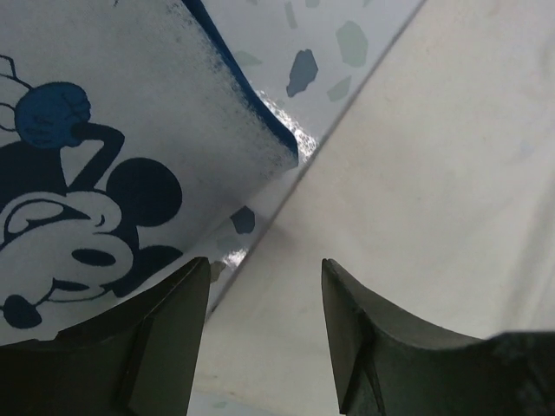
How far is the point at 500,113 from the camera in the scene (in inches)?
7.39

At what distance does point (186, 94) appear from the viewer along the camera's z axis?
0.14 m

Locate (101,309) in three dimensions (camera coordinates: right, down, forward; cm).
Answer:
(-8.7, 4.7, 16.0)

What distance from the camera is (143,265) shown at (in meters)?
0.16

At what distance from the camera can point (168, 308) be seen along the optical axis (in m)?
0.09

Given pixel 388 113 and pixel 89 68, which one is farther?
pixel 388 113

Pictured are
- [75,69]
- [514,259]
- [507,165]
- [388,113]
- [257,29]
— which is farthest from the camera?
[514,259]

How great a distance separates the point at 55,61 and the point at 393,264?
7.30 inches

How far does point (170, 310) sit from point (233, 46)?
0.359 feet

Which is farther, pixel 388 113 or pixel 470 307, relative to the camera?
pixel 470 307

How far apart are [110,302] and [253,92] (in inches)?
4.69

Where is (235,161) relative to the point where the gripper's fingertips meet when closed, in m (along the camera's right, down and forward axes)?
(-0.014, -0.047, 0.009)

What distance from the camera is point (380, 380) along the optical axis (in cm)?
6.6

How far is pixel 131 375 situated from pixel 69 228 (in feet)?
0.33

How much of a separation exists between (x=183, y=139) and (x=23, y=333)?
4.55 inches

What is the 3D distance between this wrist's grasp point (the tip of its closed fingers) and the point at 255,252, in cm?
2.5

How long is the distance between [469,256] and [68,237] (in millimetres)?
223

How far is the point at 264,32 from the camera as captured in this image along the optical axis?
14.4 cm

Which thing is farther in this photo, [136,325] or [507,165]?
[507,165]

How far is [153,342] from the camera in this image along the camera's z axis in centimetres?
8.1

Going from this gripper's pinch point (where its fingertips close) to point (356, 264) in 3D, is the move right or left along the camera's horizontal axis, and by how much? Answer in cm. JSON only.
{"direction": "right", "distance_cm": 5.0}

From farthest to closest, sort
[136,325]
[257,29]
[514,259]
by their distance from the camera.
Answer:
[514,259], [257,29], [136,325]

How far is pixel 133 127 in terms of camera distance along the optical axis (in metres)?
0.14

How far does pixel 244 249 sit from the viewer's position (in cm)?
17.0

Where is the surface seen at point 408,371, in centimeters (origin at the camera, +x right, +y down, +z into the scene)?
(1.9, 2.5, 5.2)

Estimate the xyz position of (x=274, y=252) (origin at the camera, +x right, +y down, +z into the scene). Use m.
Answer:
(-0.005, 0.022, 0.175)

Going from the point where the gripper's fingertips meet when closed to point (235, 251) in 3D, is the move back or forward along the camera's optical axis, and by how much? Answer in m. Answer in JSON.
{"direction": "forward", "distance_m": 0.021}
